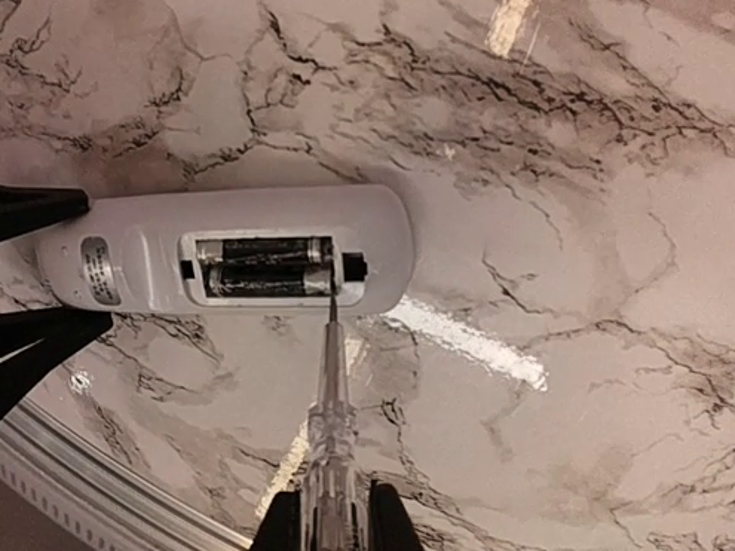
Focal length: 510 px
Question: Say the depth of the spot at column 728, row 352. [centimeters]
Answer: It's roughly 16.5 centimeters from the lens.

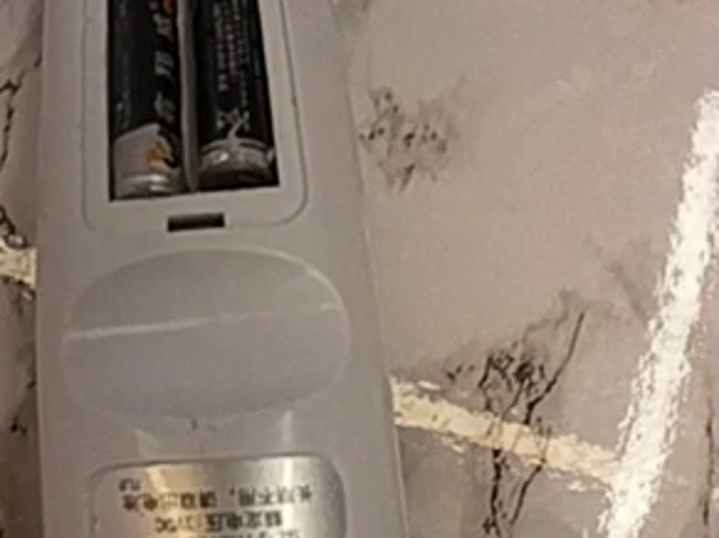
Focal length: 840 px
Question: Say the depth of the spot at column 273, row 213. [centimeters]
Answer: It's roughly 10.2 centimeters from the lens.

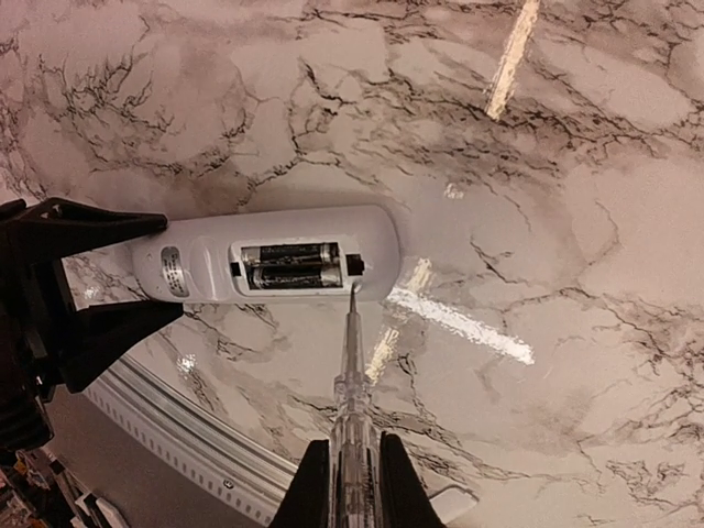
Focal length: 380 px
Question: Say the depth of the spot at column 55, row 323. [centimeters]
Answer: It's roughly 17.2 centimeters from the lens.

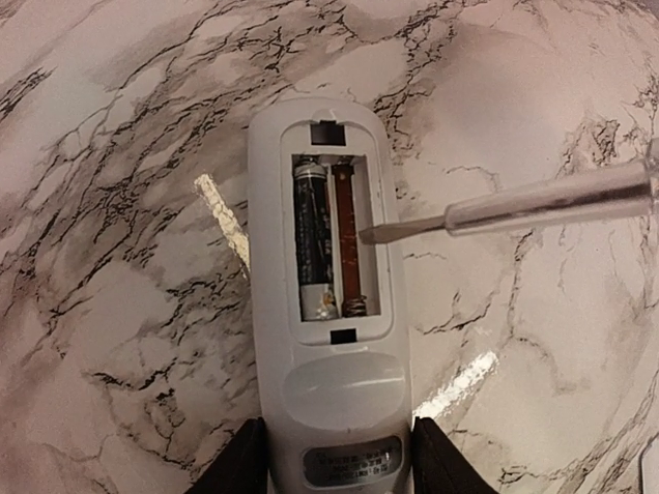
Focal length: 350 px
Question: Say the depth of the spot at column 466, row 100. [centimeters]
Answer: It's roughly 13.5 centimeters from the lens.

